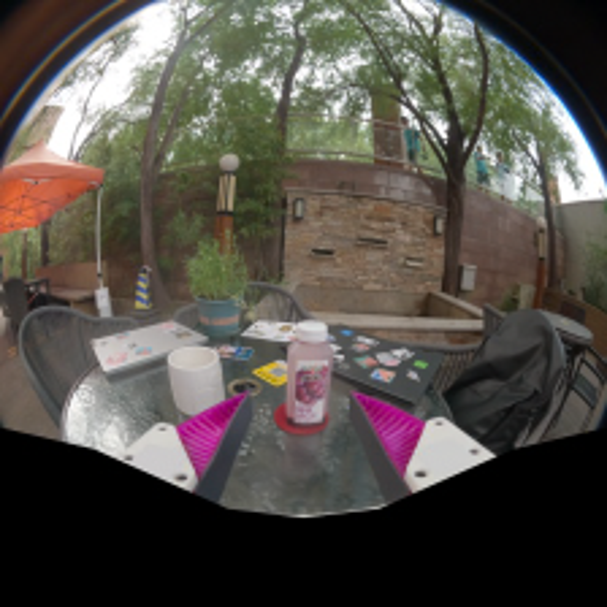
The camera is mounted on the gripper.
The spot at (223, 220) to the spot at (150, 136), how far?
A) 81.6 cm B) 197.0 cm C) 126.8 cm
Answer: B) 197.0 cm
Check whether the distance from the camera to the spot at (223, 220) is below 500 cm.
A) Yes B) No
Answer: A) Yes
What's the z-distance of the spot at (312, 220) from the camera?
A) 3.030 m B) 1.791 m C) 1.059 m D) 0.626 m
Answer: A) 3.030 m
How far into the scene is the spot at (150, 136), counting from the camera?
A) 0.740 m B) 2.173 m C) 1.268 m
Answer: B) 2.173 m
